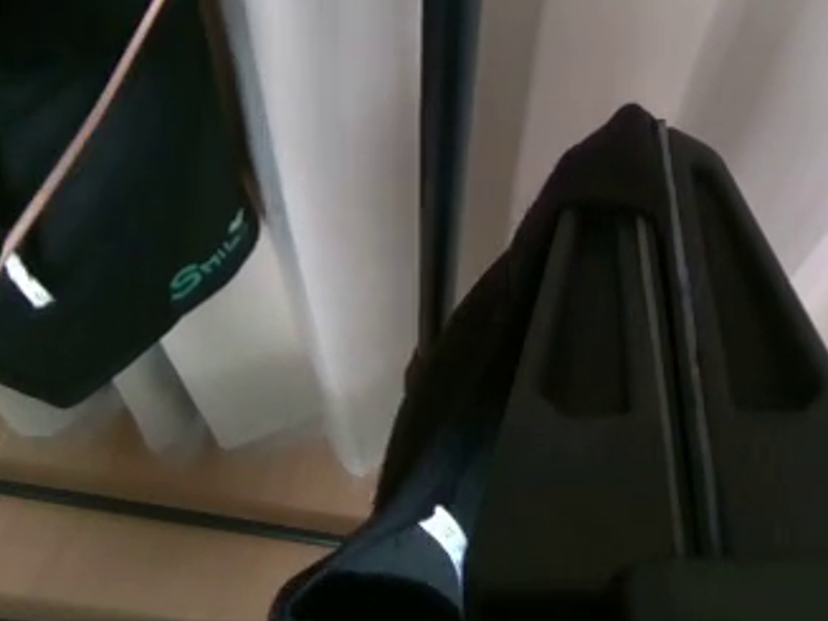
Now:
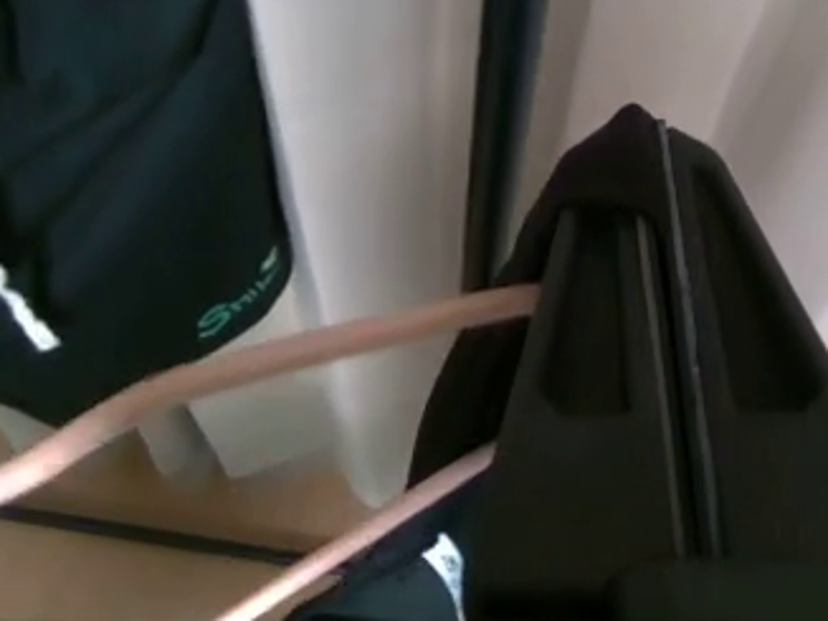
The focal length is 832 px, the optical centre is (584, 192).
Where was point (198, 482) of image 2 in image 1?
[190, 454]
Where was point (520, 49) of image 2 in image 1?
[459, 38]
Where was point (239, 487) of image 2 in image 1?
[229, 459]
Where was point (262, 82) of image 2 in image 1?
[241, 64]
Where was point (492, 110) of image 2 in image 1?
[437, 93]
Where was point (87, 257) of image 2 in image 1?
[74, 230]
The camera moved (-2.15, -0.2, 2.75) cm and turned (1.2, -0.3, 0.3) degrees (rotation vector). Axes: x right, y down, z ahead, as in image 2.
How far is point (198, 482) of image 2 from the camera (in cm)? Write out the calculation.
Same point in image 1: (190, 454)
Lens distortion: small
Corrected for the turn = (190, 454) rotated by (-1.2, 0.3, -0.3) degrees = (194, 475)
Shift in y = 475 - 482 = -7 px, too small to triangulate
Estimated depth ≈ 121.2 cm
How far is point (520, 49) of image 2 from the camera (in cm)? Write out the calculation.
Same point in image 1: (459, 38)
Lens distortion: small
Corrected for the turn = (459, 38) rotated by (-1.2, 0.3, -0.3) degrees = (463, 57)
Shift in x = 463 - 520 = -57 px
Pixels from centre = 463 - 584 = -121 px
Depth = (focal length * move right - pixels from centre * move ahead) / shift = (832 * (-2.15) - (-121) * 2.75) / (-57) = (-1788.8 - (-332.75)) / (-57) = -1456.05 / (-57) = 25.5 cm
